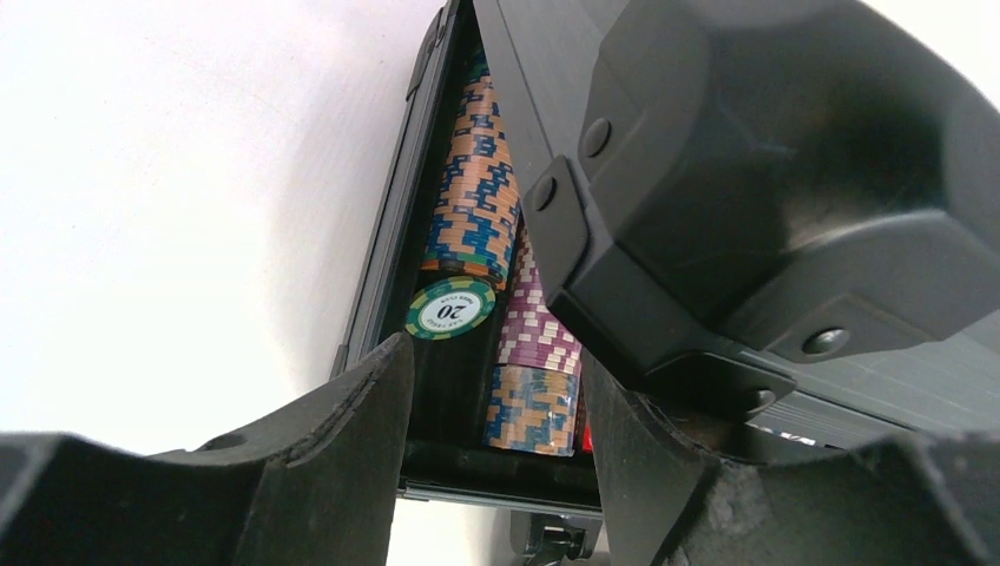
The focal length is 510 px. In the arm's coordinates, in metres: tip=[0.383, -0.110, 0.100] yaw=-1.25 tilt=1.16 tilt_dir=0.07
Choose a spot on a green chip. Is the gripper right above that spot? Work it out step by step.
Green chip: at (453, 305)
Going straight down, the gripper lands at: (497, 344)
Offset right in the picture ≈ 0.014 m (as if seen from straight overhead; perspective puts the point's pixel left of the landing spot)
Offset up in the picture ≈ 0.022 m
Picture right, in the arm's axes = (cos(yaw), sin(yaw)) = (cos(-1.25), sin(-1.25)) = (0.315, -0.949)
Picture up, in the arm's axes = (-sin(yaw), cos(yaw)) = (0.949, 0.315)
Move = offset right * picture right + offset up * picture up = 0.014 * (0.315, -0.949) + 0.022 * (0.949, 0.315) = (0.025, -0.006) m
New position = tip + move = (0.383, -0.110) + (0.025, -0.006) = (0.408, -0.116) m
Distance to move = sqrt(0.025^2 + (-0.006)^2) = 0.026 m
Lined up (within 0.02 m)? 0.026 >= 0.02, so no
